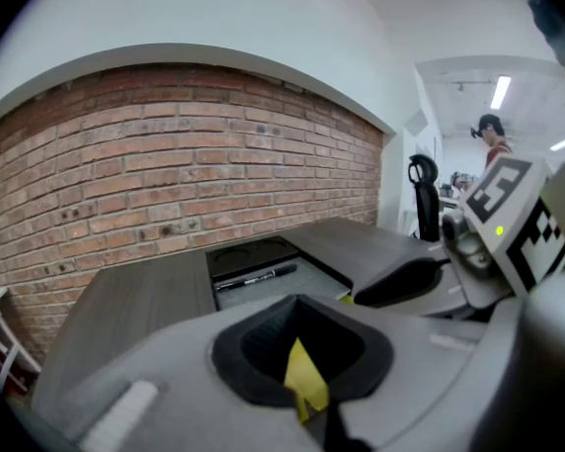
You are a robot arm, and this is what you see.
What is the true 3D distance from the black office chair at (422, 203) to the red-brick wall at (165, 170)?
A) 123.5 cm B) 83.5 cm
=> A
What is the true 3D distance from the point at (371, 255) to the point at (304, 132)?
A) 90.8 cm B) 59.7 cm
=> B
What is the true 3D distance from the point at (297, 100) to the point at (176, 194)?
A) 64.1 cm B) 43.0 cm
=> A
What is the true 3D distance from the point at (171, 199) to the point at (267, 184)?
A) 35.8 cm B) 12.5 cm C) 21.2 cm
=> A
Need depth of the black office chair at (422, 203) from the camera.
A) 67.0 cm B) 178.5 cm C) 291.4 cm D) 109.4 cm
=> A
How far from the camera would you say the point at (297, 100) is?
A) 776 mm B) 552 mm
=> B
